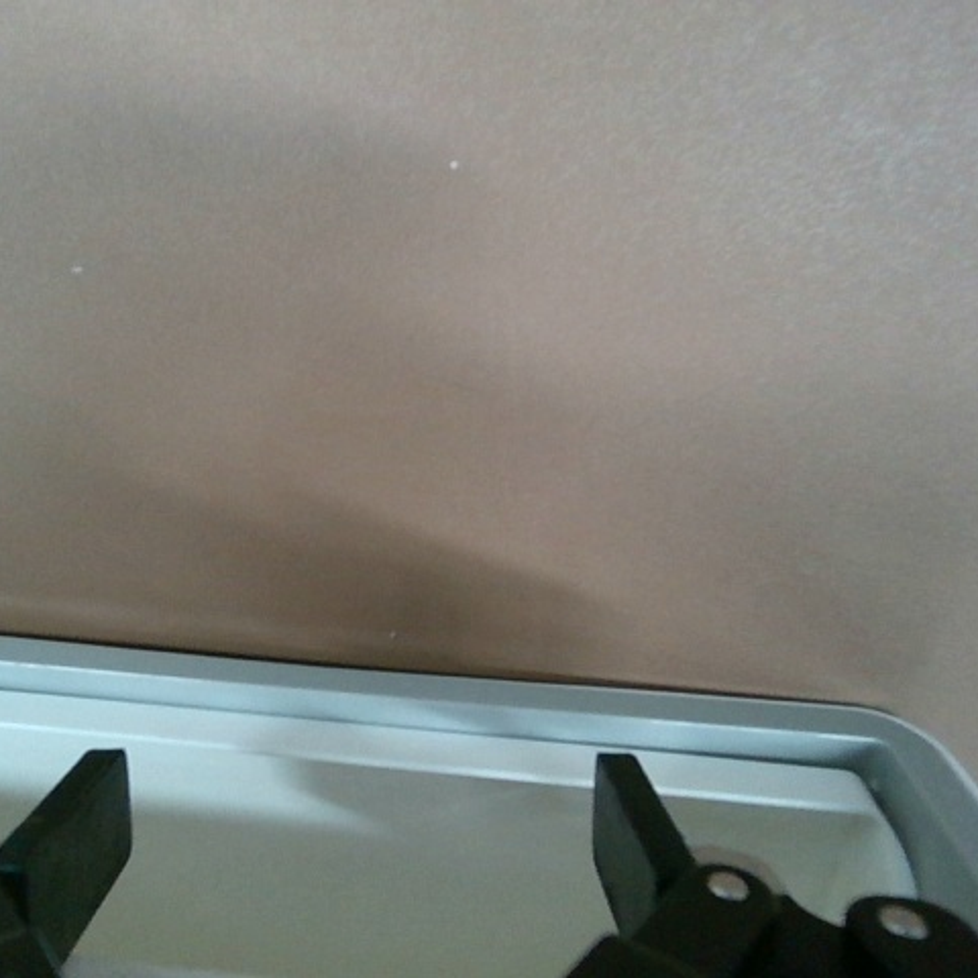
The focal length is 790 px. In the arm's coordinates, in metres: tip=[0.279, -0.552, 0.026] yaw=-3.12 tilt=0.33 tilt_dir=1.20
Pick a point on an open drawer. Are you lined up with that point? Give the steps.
Open drawer: at (365, 703)
Going straight down, the gripper lands at: (371, 760)
Offset right in the image ≈ -0.003 m
Offset up in the image ≈ 0.007 m
Image right, in the arm's axes = (cos(yaw), sin(yaw)) = (cos(-3.12), sin(-3.12)) = (-1.000, -0.022)
Image up, in the arm's axes = (-sin(yaw), cos(yaw)) = (0.022, -1.000)
Move = offset right × image right + offset up × image up = -0.003 × (-1.000, -0.022) + 0.007 × (0.022, -1.000) = (0.003, -0.007) m
Goal = tip + move = (0.279, -0.552) + (0.003, -0.007) = (0.282, -0.559) m
Distance to move = √(0.003² + (-0.007)²) = 0.008 m
Lined up (within 0.02 m)? 0.008 < 0.02, so yes
